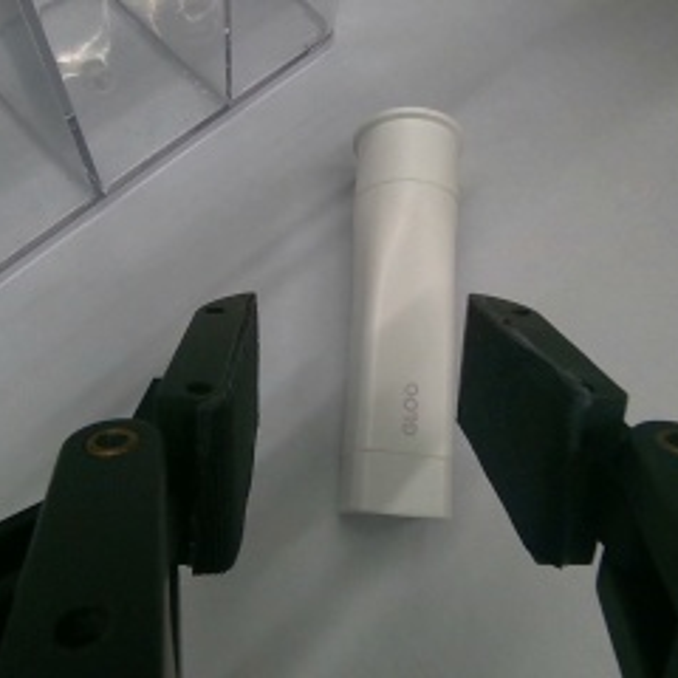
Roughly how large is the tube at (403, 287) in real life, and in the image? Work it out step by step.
Actual size: about 9.1 cm
Edge pixels: (395, 512), (411, 108)
Apparent size = sqrt((411 - 395)^2 + (512 - 108)^2) = 404 px
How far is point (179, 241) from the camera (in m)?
0.149
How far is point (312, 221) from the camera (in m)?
0.155
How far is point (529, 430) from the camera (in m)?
0.084
